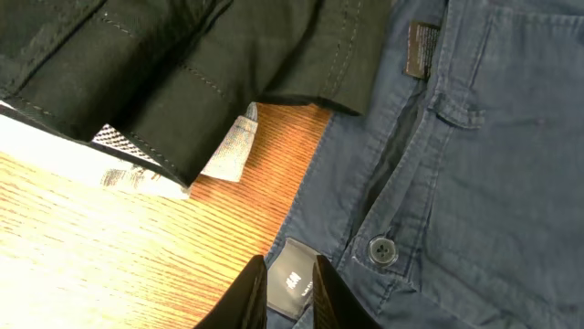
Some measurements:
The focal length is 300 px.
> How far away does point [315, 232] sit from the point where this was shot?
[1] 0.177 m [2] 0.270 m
[1] 0.177 m
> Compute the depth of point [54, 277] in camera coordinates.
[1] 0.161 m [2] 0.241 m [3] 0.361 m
[1] 0.161 m
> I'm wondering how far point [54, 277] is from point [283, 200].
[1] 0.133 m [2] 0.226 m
[1] 0.133 m
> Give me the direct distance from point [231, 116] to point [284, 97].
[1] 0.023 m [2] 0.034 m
[2] 0.034 m
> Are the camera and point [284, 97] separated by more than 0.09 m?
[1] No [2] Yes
[2] Yes
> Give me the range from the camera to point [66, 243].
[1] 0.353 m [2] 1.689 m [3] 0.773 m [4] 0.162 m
[4] 0.162 m
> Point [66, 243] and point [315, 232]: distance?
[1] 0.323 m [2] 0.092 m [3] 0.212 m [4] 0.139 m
[4] 0.139 m
